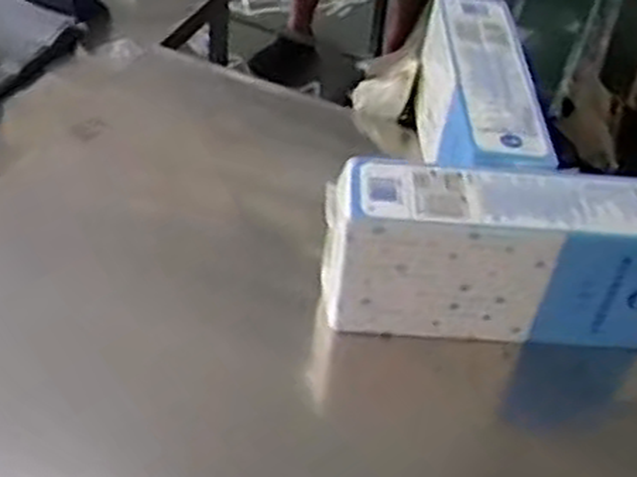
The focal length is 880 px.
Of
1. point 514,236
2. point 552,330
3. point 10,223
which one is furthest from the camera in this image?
point 10,223

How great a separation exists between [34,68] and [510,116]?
0.64m

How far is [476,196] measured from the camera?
80.8 centimetres

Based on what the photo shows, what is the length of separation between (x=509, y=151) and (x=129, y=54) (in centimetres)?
62.0

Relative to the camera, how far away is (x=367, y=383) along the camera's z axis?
36.91 inches

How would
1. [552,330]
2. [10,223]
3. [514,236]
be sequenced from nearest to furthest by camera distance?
1. [514,236]
2. [552,330]
3. [10,223]

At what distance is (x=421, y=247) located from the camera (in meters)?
0.81

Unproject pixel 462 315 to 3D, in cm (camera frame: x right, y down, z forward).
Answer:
(14.4, 7.7, 87.6)

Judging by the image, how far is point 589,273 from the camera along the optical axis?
85.4 cm

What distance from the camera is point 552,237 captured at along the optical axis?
80.6cm

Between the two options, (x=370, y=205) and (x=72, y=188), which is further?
(x=72, y=188)

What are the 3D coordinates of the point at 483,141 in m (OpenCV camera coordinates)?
(0.167, -0.098, 0.886)

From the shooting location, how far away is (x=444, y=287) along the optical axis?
2.777 feet

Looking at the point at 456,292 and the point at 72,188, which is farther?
the point at 72,188

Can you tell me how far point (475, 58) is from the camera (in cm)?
101.0

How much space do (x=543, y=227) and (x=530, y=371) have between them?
19.6cm

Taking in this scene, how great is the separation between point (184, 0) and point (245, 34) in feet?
3.32

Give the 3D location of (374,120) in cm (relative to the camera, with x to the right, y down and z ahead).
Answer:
(7.7, -16.0, 118.8)

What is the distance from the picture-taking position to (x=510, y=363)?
925 millimetres

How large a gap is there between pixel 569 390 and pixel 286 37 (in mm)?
2049

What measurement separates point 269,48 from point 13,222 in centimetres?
197.1

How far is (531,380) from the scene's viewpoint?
94.0cm

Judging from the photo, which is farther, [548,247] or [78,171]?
[78,171]
